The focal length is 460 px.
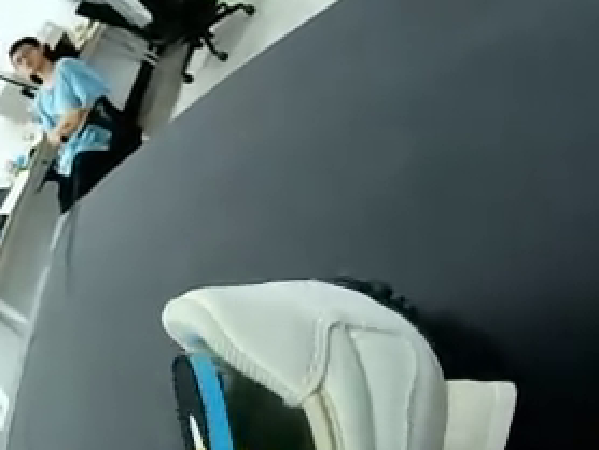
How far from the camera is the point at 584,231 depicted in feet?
0.530

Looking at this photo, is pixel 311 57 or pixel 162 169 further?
pixel 162 169

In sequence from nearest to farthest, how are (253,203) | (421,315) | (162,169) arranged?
(421,315)
(253,203)
(162,169)

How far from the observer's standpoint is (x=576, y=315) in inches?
5.93

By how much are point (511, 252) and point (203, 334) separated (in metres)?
0.140

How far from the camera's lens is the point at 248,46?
8.258 ft

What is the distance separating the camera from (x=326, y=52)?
1.182 feet

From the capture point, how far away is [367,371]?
0.109 metres

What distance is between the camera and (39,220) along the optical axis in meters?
2.248

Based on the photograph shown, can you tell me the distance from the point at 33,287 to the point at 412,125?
2448 mm

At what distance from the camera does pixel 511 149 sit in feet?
0.665

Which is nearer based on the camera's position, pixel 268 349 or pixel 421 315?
pixel 268 349

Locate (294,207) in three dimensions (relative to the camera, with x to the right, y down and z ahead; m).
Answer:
(-0.003, -0.012, 0.305)

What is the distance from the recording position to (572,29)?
198 mm

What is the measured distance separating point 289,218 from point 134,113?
3727 millimetres

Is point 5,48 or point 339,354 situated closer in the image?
point 339,354

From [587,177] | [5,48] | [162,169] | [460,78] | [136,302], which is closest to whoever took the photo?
[587,177]

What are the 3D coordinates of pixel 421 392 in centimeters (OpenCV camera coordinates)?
(3.5, 4.5, 11.6)

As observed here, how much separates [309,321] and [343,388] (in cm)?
1.9

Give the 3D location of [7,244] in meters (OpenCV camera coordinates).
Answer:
(-1.560, 0.068, 2.092)

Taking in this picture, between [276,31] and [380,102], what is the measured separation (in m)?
2.260

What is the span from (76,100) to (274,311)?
2311mm

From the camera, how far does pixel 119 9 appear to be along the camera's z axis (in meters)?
2.274
